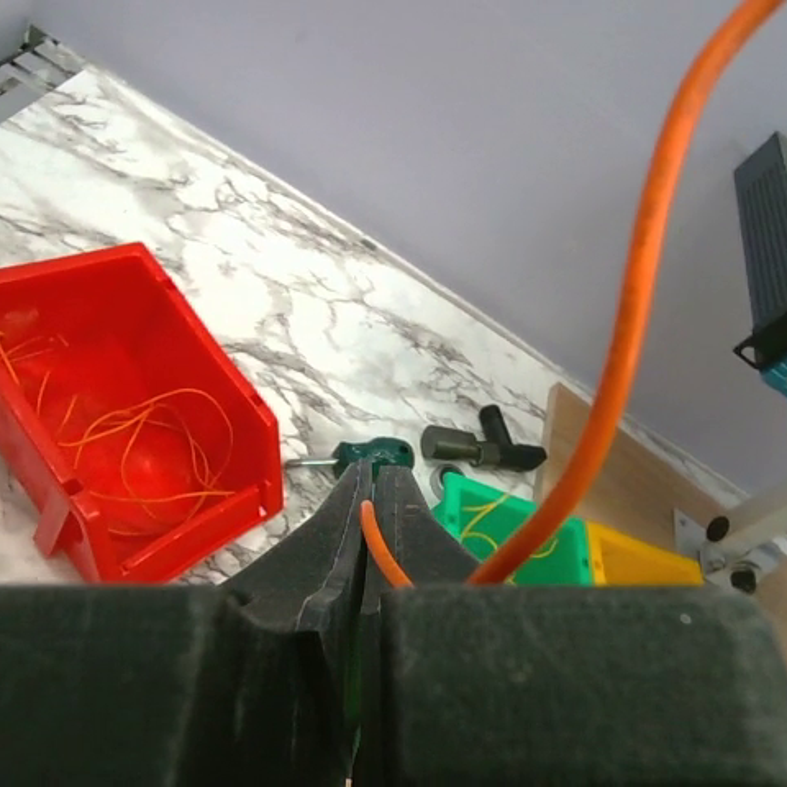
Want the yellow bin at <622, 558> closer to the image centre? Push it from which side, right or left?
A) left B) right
B
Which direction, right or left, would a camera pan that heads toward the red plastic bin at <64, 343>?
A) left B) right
A
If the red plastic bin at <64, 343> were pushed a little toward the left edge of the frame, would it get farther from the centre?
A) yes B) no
A
